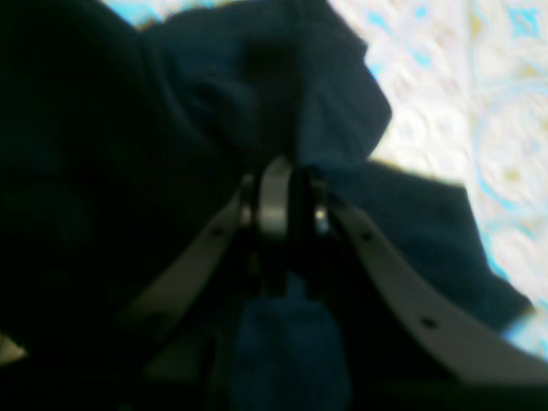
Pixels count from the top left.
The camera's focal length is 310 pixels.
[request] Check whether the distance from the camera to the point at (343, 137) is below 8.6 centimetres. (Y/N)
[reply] N
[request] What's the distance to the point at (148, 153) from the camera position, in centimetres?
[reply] ~16.4 centimetres
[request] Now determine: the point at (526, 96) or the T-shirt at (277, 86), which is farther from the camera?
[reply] the point at (526, 96)
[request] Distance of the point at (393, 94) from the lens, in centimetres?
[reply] ~20.5 centimetres
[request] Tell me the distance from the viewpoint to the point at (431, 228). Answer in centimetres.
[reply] ~18.8 centimetres
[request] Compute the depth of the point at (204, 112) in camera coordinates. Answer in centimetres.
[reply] ~16.4 centimetres
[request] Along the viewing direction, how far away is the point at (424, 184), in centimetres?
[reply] ~19.9 centimetres
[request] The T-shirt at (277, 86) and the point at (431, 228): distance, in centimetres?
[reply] ~12.5 centimetres
